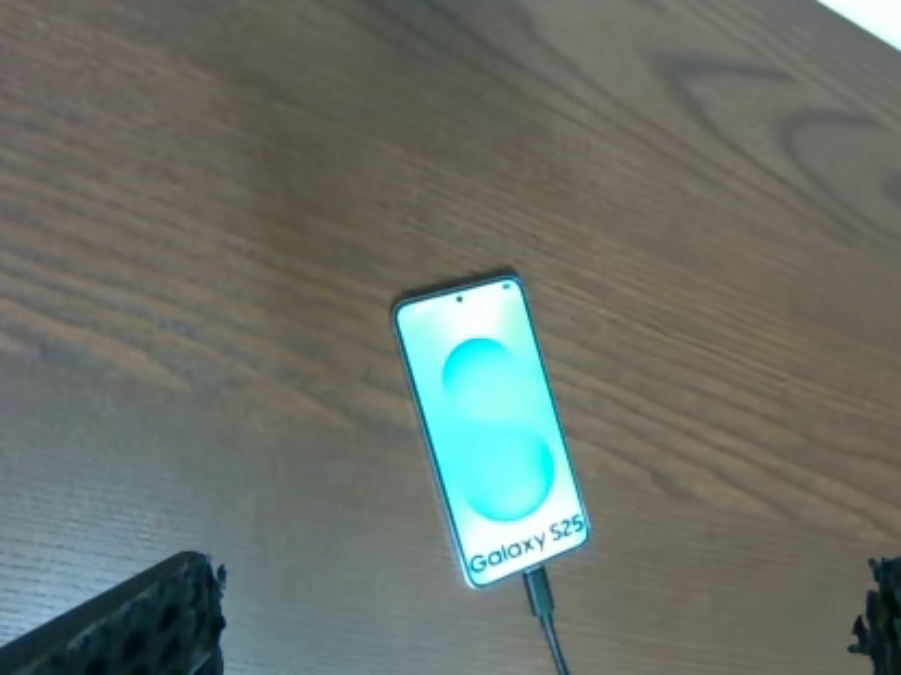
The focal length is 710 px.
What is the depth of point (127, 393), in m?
0.298
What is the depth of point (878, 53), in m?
0.506
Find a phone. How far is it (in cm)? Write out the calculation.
Position in the image: (465, 335)
Edge pixels: (452, 285), (531, 568)
Span in pixels = sqrt((531 - 452)^2 + (568 - 285)^2) = 294 px
Physical span ≈ 14.8 cm
Depth = focal length * physical span / span in pixels = 710 * 14.8 / 294 = 35.7 cm
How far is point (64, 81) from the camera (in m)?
0.297
